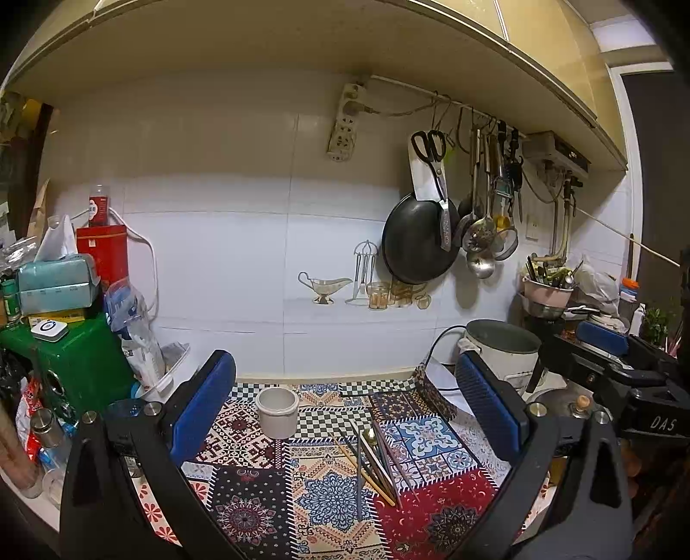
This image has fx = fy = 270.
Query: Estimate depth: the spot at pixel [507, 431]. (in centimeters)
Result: It's 6.2 centimeters away.
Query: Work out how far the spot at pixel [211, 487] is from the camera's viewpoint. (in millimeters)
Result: Close to 319 millimeters.
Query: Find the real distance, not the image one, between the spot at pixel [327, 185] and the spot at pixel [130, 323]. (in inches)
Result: Roughly 20.6 inches.
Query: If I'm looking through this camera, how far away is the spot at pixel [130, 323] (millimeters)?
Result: It's about 384 millimeters away.
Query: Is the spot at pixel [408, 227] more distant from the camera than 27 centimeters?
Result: Yep.
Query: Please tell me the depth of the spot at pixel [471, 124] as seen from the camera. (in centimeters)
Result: It's 61.5 centimeters away.
